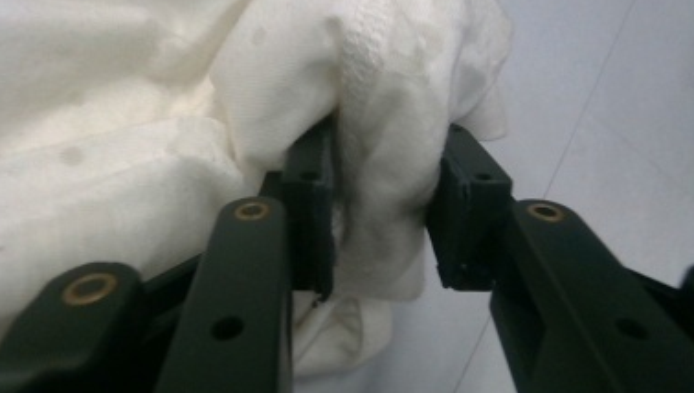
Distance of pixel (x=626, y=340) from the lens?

About 50 mm

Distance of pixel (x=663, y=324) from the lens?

About 52 mm

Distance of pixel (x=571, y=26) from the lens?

About 192 mm

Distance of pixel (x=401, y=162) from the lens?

About 85 mm

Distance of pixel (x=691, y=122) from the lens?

About 197 mm

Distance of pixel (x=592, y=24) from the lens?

About 197 mm

